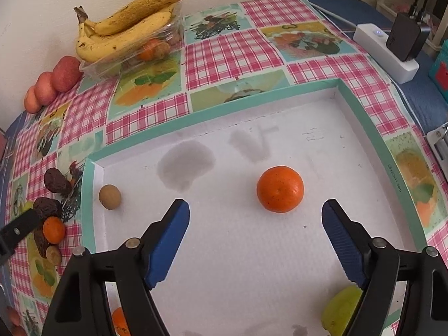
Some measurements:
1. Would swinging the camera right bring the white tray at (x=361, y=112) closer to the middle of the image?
yes
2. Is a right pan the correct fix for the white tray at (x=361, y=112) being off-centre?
yes
